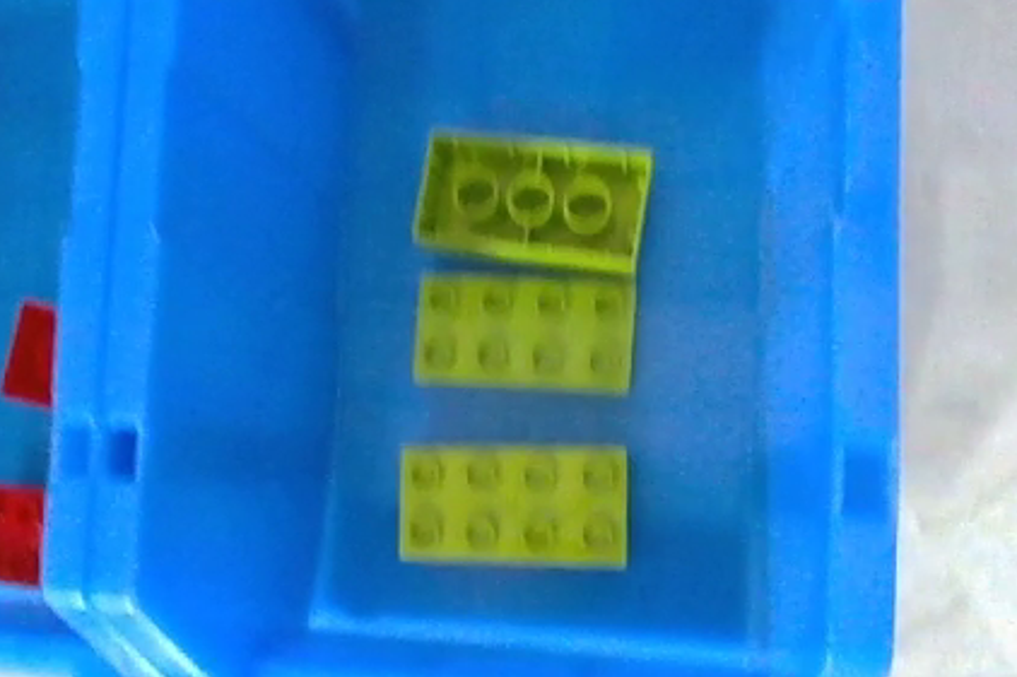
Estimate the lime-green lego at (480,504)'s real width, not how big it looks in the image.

Approximately 32 mm

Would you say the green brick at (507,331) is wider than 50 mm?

No

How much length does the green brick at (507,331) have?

Approximately 63 mm

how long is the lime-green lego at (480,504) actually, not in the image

Approximately 63 mm

